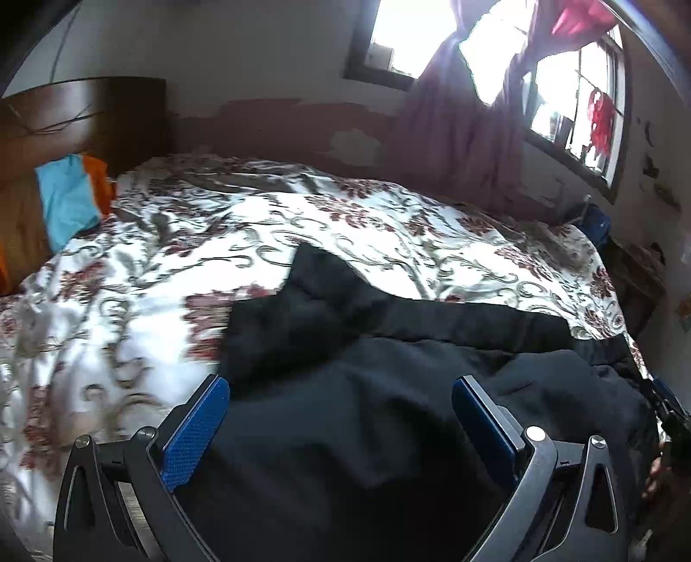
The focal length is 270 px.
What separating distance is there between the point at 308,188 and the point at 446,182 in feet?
2.06

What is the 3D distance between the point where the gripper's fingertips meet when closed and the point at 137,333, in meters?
0.17

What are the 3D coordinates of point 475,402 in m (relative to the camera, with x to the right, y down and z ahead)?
(0.050, 0.037, 0.085)

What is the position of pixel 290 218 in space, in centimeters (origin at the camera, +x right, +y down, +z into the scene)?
(-8.7, -14.2, 43.3)

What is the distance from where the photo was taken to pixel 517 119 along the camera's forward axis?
79.4 centimetres

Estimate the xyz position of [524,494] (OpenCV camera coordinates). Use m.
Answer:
(0.044, 0.046, 0.039)

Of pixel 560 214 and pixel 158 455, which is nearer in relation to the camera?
pixel 158 455

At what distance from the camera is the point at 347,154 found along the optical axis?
3.360 feet

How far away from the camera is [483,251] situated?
50.7 centimetres

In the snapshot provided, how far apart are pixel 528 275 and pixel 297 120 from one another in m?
1.05

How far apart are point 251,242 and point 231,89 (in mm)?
1073

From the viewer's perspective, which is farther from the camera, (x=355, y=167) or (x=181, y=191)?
(x=355, y=167)

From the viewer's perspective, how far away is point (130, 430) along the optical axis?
0.11 meters

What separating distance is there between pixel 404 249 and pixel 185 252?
382 mm

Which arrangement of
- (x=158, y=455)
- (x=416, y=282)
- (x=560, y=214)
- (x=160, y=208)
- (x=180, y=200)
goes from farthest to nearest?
1. (x=560, y=214)
2. (x=180, y=200)
3. (x=160, y=208)
4. (x=416, y=282)
5. (x=158, y=455)

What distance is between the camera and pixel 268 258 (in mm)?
305

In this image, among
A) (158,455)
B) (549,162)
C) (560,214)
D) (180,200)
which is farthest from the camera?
(560,214)

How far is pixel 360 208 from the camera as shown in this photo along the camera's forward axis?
55.1 cm

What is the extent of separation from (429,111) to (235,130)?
2.789 ft

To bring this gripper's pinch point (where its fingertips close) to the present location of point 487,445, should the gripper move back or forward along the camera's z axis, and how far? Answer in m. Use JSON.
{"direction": "back", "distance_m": 0.058}

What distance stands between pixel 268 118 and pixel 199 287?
1068 mm

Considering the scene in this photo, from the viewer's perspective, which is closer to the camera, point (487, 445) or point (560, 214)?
point (487, 445)

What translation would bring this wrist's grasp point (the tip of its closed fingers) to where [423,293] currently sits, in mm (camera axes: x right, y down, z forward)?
(145, -50, 323)

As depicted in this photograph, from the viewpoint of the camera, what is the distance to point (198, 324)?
0.19 meters

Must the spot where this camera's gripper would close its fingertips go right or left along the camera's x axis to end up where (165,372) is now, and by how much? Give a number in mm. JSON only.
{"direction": "left", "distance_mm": 120}

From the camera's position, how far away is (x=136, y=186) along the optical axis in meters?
0.68

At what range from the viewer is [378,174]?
1060 mm
